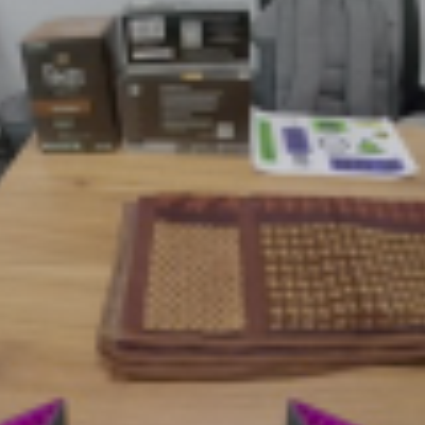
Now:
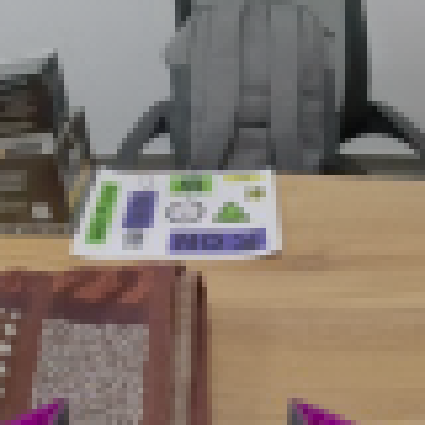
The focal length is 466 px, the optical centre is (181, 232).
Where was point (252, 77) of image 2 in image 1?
[331, 54]
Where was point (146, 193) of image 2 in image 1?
[294, 129]
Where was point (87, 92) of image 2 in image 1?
hidden
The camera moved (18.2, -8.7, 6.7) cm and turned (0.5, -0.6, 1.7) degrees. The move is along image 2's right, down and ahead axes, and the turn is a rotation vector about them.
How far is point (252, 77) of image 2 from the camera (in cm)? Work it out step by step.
In image 1: (331, 54)
Lens distortion: too large to triangulate
Depth ≈ 81.2 cm
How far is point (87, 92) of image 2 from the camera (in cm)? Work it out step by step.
In image 1: hidden, so can't triangulate
Depth ≈ 163.0 cm
